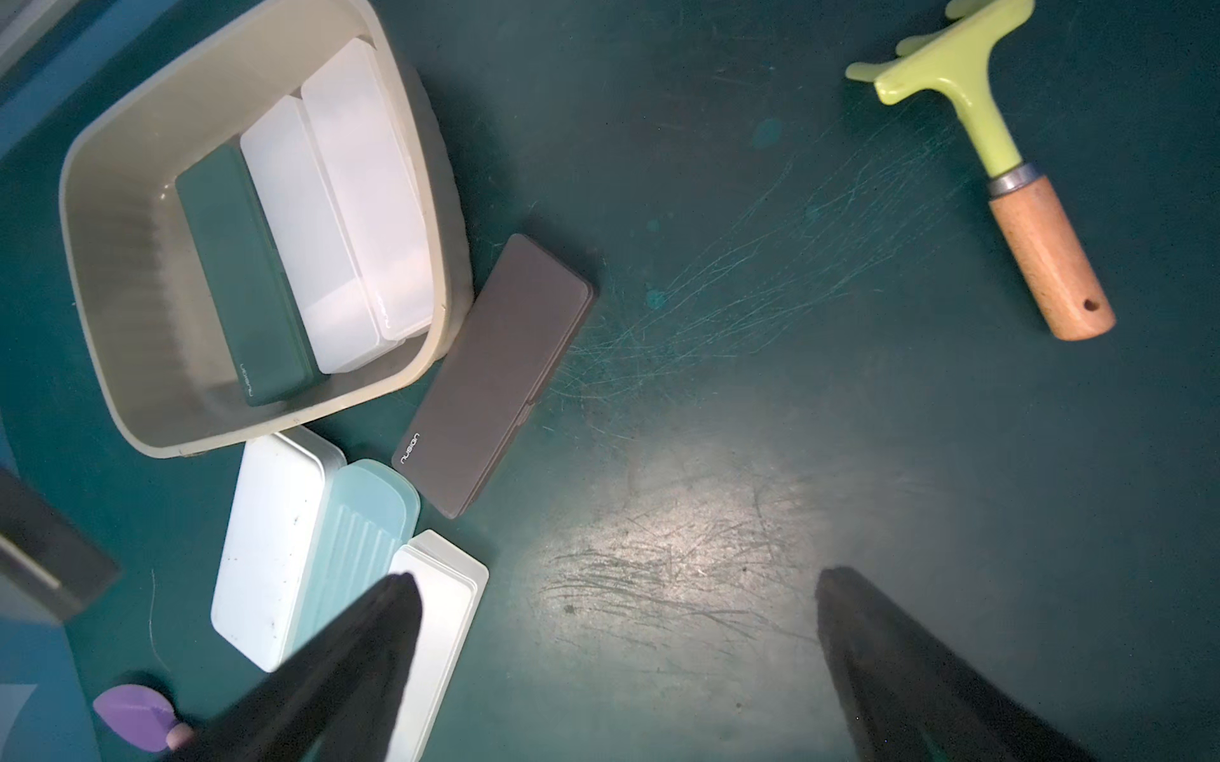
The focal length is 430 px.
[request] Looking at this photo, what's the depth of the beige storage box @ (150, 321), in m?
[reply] approximately 0.39 m
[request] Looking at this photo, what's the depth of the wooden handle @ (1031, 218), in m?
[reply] approximately 0.21 m
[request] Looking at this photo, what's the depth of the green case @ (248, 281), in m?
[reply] approximately 0.34 m
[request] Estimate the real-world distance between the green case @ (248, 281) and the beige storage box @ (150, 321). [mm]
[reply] approximately 133 mm
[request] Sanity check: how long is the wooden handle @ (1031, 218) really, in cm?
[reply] approximately 8 cm
